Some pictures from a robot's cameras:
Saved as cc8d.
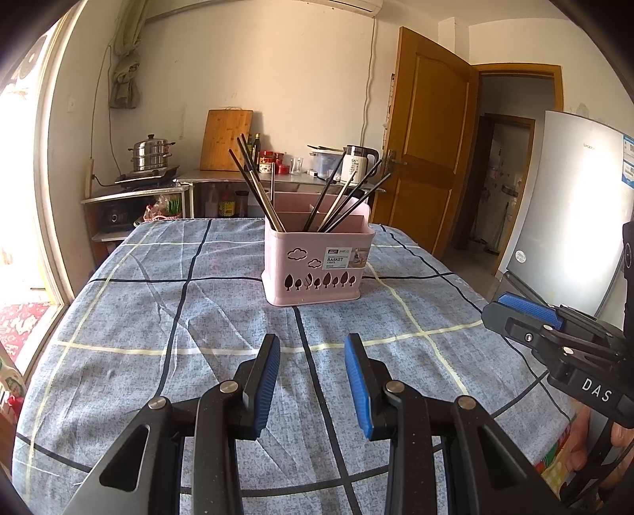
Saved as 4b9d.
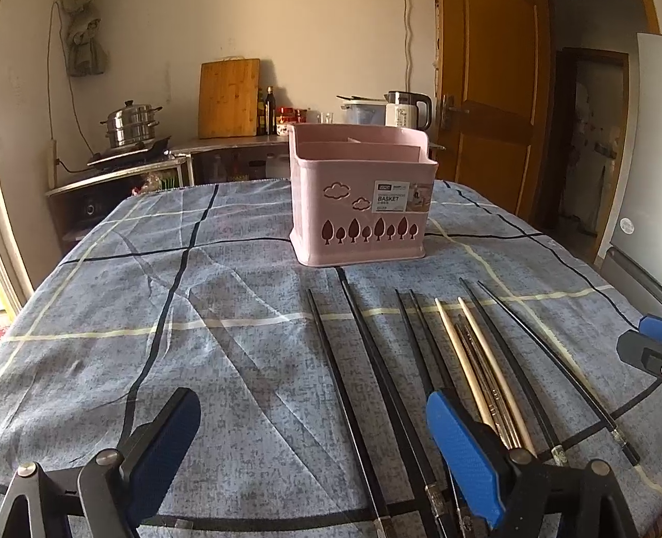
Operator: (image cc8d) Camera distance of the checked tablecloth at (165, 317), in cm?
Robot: 27.7 cm
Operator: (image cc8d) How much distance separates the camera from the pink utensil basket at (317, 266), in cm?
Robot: 33.2 cm
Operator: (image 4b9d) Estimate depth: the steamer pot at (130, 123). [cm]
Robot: 111.8 cm
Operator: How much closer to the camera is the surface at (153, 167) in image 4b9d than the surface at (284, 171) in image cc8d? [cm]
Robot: 40.9 cm
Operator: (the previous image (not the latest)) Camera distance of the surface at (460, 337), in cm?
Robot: 31.4 cm
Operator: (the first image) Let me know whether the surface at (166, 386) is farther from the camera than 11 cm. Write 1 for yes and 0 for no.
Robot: 1
